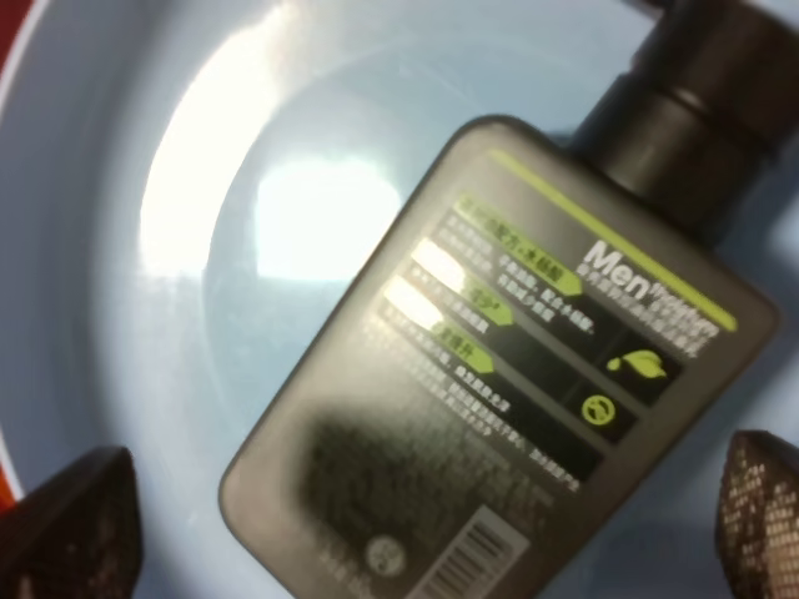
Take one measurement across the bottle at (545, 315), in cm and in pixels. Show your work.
Physical size ≈ 5.9 cm
Edges: (413, 196), (678, 436)
Size in pixels = √((678 - 413)² + (436 - 196)²) = 358 px
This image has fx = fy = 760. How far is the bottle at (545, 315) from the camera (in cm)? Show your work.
Distance = focal length · physical size / size in pixels = 760 · 5.9 / 358 = 12.5 cm
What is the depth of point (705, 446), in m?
0.156
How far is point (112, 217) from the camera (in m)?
0.190
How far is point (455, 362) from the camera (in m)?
0.131
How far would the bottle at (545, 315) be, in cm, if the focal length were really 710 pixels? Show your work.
Distance = focal length · physical size / size in pixels = 710 · 5.9 / 358 = 11.7 cm
